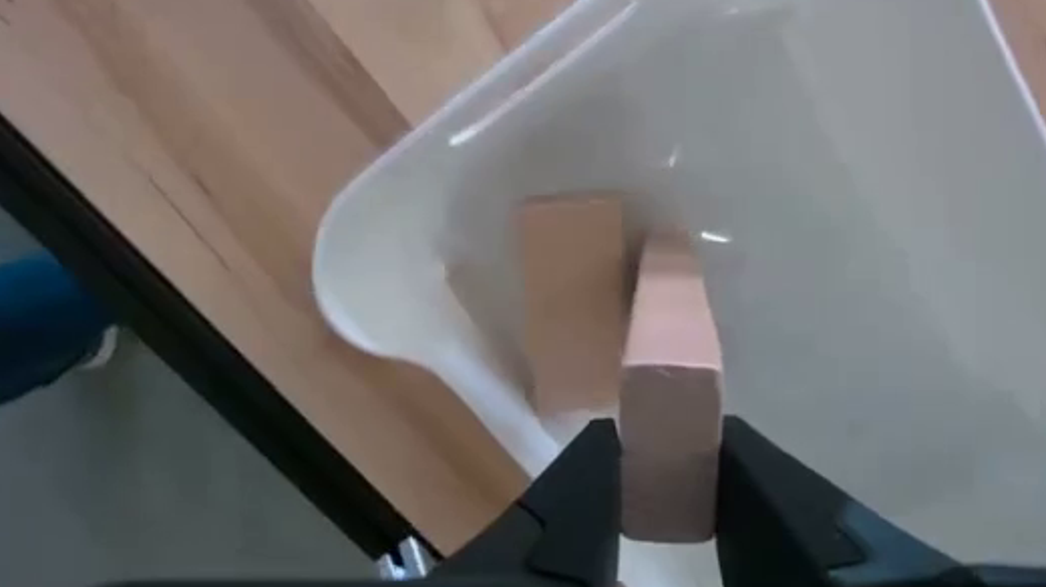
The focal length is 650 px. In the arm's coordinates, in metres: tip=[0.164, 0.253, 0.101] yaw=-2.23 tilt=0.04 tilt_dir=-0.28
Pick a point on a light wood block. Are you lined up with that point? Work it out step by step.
Light wood block: pixel (672, 423)
Spot straight below the gripper: (664, 443)
Gap right in the image: about -0.001 m
Gap up in the image: about 0.012 m
Image right, in the arm's axes = (cos(yaw), sin(yaw)) = (cos(-2.23), sin(-2.23)) = (-0.612, -0.790)
Image up, in the arm's axes = (-sin(yaw), cos(yaw)) = (0.790, -0.612)
Move = gap right * image right + gap up * image up = -0.001 * (-0.612, -0.790) + 0.012 * (0.790, -0.612) = (0.010, -0.007) m
Target = tip + move = (0.164, 0.253) + (0.010, -0.007) = (0.174, 0.246) m
Length of the move = sqrt(0.010^2 + (-0.007)^2) = 0.012 m
Lined up (within 0.02 m)? 0.012 < 0.02, so yes
